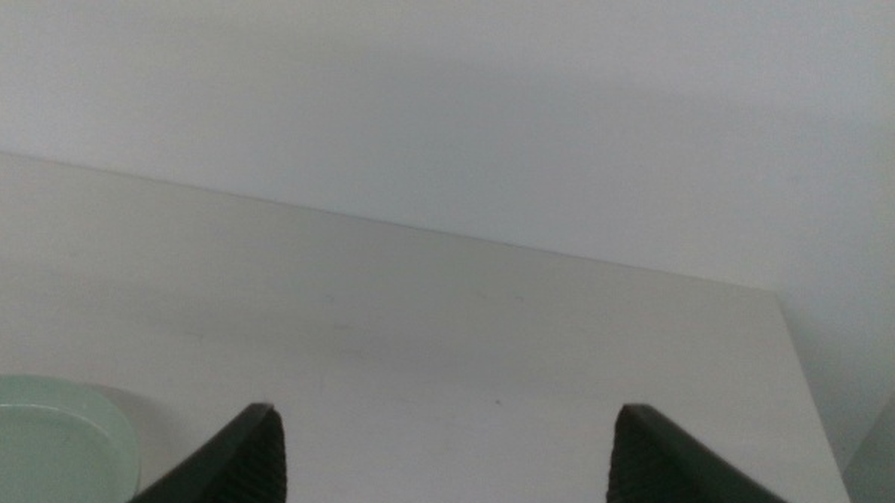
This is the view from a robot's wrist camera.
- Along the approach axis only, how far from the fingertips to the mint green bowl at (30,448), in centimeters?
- 24.3 cm
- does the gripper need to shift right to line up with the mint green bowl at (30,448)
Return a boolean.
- false
